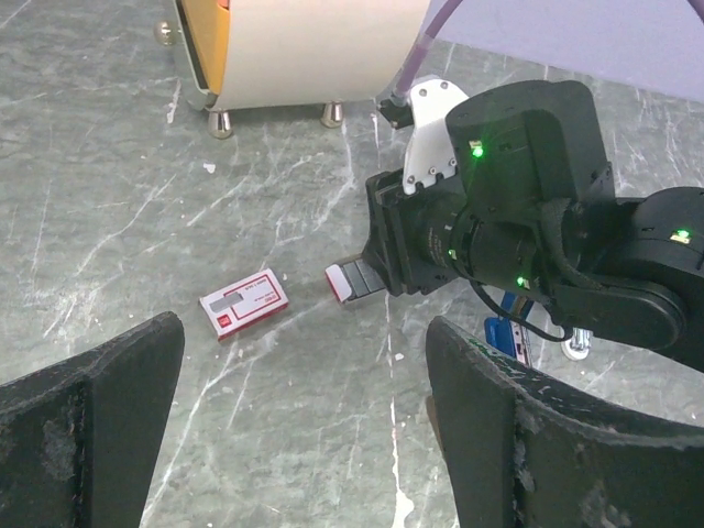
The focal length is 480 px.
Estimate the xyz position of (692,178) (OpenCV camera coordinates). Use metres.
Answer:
(0.482, -0.121, 0.700)

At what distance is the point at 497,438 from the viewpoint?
9.1 cm

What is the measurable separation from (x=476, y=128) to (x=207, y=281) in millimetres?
270

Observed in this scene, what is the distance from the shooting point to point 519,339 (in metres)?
0.460

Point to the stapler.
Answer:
[501,336]

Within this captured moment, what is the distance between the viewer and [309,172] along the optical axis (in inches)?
19.69

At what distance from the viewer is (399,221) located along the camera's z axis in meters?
0.350

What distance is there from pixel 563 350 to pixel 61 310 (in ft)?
1.558

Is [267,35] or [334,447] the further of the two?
[334,447]

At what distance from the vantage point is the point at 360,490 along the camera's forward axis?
1.257ft

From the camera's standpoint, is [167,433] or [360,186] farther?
[360,186]

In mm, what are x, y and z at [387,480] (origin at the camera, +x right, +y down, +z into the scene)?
(29, 179, 394)

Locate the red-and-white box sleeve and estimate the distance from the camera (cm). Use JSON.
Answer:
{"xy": [242, 303], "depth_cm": 40.1}

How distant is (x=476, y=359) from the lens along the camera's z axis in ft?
0.347

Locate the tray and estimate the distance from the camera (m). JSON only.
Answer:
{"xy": [349, 281], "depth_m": 0.449}

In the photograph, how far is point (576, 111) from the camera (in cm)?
23.7

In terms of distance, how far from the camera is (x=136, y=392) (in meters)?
0.108

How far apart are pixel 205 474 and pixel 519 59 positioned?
0.670 meters

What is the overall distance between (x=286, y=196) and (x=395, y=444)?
0.839 feet
